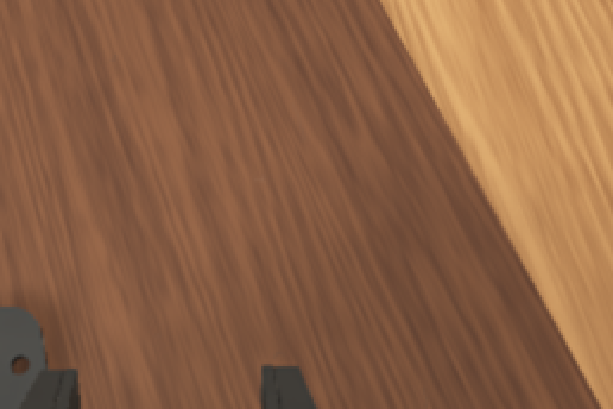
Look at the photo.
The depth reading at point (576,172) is 190 millimeters.
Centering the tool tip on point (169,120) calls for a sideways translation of 2 millimeters to the left.
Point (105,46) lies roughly 94 millimeters from the fingertips.
